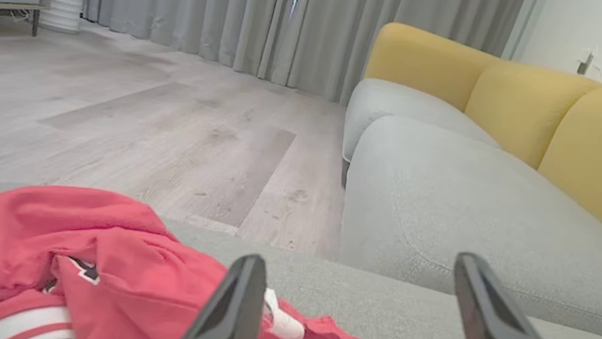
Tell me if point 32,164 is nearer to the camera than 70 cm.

No

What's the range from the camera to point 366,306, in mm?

361

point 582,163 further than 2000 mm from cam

No

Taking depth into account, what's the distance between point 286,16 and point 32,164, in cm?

255.4

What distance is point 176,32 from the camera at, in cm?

366.6

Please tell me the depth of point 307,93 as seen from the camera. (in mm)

3619

